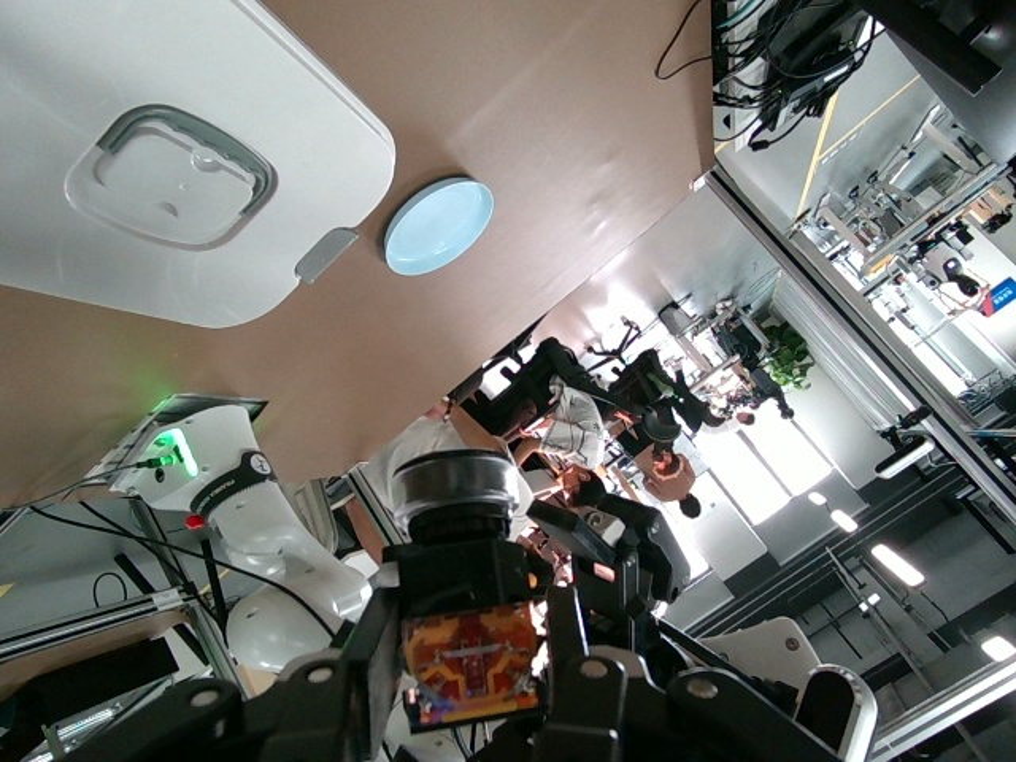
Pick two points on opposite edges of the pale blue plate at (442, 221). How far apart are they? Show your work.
Actual size ≈ 18.1 cm
Edge pixels: (393, 269), (479, 183)
Size in pixels = √((479 - 393)² + (269 - 183)²) = 122 px
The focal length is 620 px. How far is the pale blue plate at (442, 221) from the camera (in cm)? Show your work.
Distance = focal length · actual size / size in pixels = 620 · 18.1 / 122 = 92.0 cm
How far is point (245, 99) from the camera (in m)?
0.385
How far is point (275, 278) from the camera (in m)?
0.541
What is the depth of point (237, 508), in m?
0.899
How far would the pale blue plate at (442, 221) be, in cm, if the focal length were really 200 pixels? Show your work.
Distance = focal length · actual size / size in pixels = 200 · 18.1 / 122 = 29.7 cm
